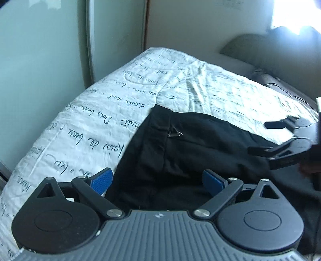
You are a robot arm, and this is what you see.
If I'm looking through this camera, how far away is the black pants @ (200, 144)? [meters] roughly 0.28m
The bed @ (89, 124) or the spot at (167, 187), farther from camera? the bed @ (89, 124)
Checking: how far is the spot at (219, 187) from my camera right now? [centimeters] roughly 10cm
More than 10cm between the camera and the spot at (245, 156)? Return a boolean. true
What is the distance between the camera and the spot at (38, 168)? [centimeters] roughly 19cm
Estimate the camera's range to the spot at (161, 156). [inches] roughly 10in
